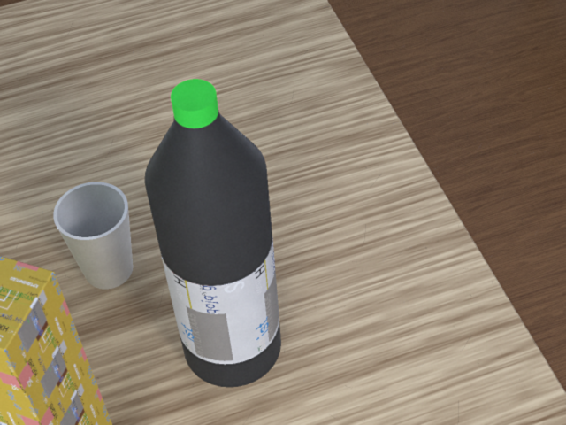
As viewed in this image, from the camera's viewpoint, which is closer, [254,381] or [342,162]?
[254,381]

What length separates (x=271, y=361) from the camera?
2.853 feet

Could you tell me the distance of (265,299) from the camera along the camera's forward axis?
31.26 inches

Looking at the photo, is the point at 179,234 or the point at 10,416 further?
the point at 179,234

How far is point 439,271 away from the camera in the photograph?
0.934m

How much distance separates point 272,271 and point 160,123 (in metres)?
0.339

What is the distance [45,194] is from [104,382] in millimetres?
235

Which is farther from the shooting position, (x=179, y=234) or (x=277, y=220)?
(x=277, y=220)

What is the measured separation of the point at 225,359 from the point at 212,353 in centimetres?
1.3

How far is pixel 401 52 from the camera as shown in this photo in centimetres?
229.4

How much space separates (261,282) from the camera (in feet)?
2.529

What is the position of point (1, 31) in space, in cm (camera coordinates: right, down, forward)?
(-33.3, -21.4, 117.7)

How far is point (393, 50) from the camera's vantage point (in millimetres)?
2299

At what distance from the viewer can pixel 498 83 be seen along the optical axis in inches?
87.29

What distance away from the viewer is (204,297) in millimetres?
759

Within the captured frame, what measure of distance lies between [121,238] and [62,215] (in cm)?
5.9

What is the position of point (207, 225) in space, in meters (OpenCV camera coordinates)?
(-0.052, 0.009, 0.689)
